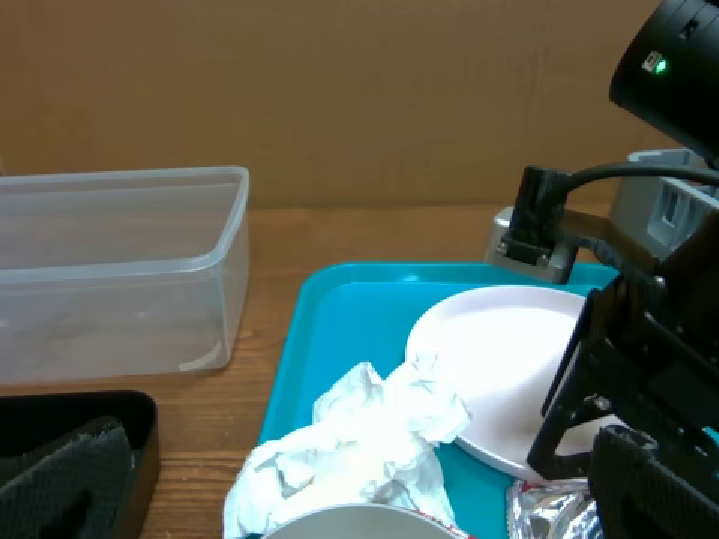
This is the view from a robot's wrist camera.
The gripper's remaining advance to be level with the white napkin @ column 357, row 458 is 10 cm.
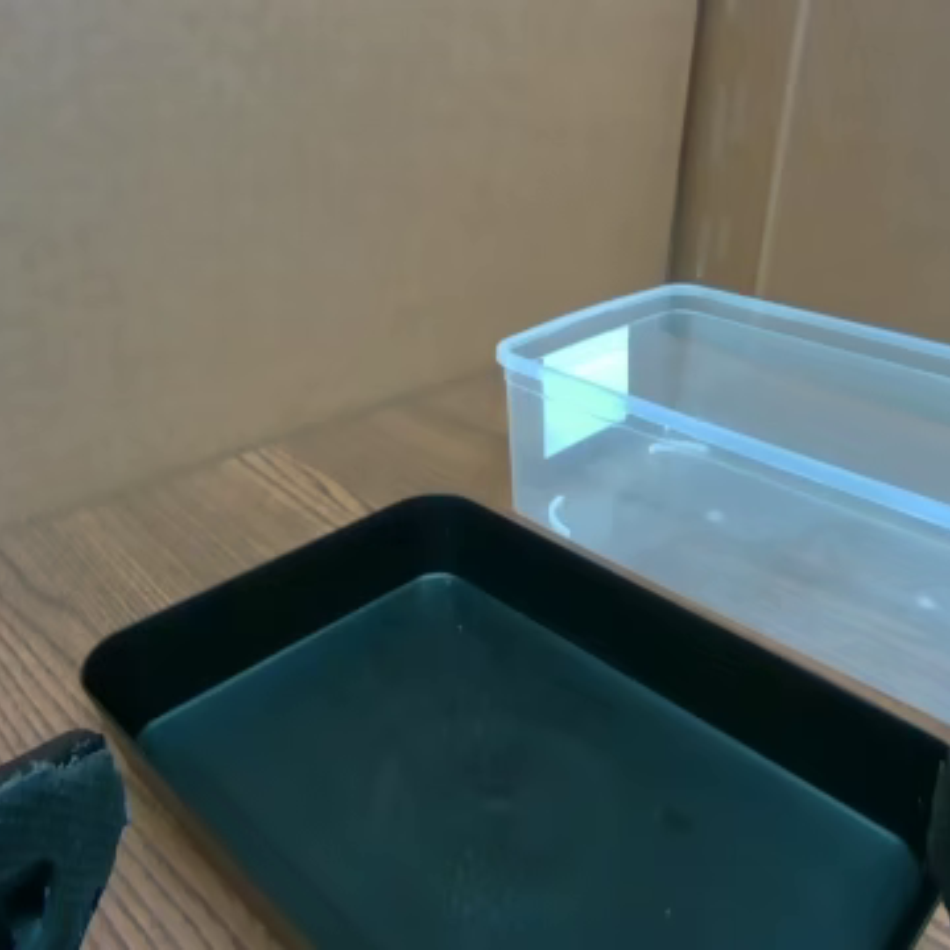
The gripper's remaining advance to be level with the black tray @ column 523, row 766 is 17 cm.
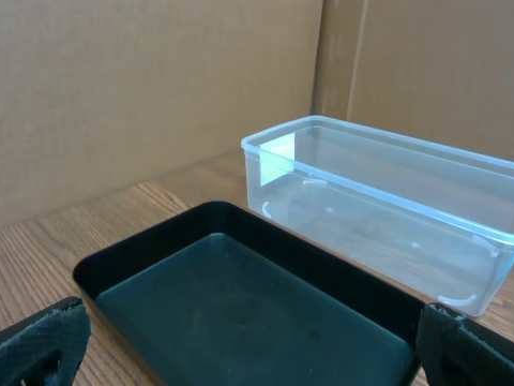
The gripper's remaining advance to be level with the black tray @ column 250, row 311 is 17 cm.
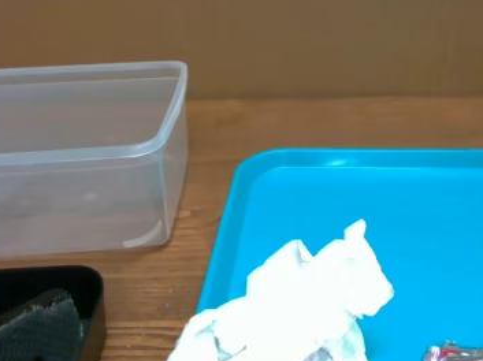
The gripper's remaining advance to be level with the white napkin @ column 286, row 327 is 10 cm.
